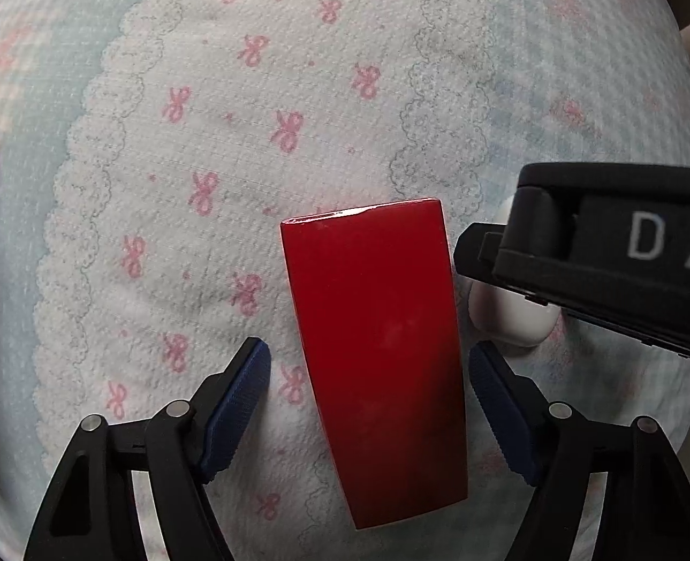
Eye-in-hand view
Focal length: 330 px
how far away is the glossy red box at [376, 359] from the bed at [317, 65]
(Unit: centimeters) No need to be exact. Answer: 11 centimeters.
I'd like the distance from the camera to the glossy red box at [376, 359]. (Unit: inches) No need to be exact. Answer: 3 inches.
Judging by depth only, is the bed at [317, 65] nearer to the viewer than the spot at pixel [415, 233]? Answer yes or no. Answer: No.
